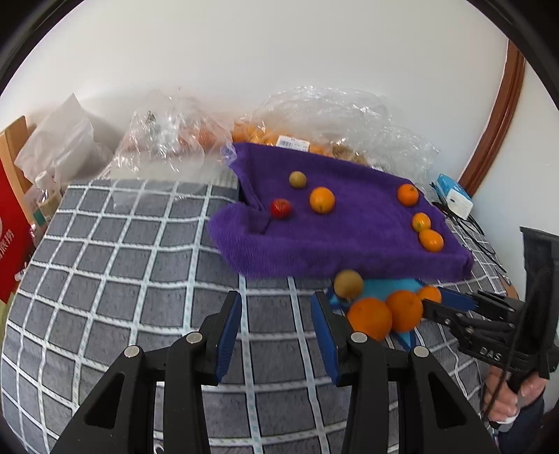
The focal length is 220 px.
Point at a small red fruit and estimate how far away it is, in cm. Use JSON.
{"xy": [280, 209], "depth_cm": 22.6}
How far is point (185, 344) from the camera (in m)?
0.070
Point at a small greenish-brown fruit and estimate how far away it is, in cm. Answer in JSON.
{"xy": [348, 283], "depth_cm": 17.2}
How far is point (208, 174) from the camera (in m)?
0.255
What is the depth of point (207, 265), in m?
0.176
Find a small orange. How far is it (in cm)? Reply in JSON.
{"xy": [369, 316], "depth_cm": 14.5}
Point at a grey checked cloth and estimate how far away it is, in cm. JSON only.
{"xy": [138, 271], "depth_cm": 15.7}
